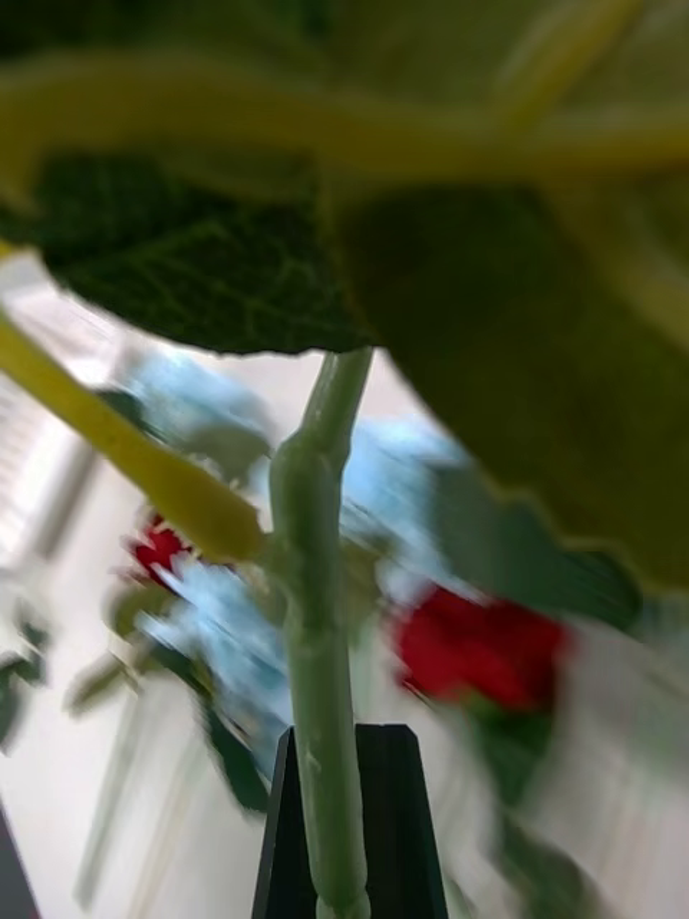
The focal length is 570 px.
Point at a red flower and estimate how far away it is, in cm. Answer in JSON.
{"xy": [444, 646], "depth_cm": 29.6}
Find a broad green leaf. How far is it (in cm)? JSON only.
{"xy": [108, 675], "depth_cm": 50.3}
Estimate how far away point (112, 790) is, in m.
0.450
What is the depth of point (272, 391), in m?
0.483
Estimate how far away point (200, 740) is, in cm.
40.4
